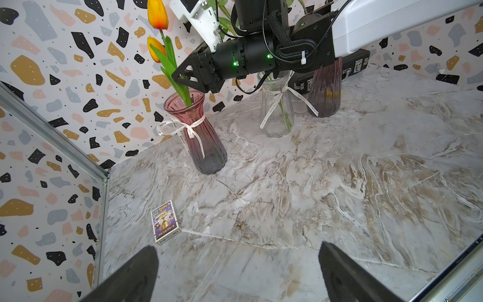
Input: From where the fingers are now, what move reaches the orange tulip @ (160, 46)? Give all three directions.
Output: 147mm left, 118mm up and 309mm forward in the gripper frame.
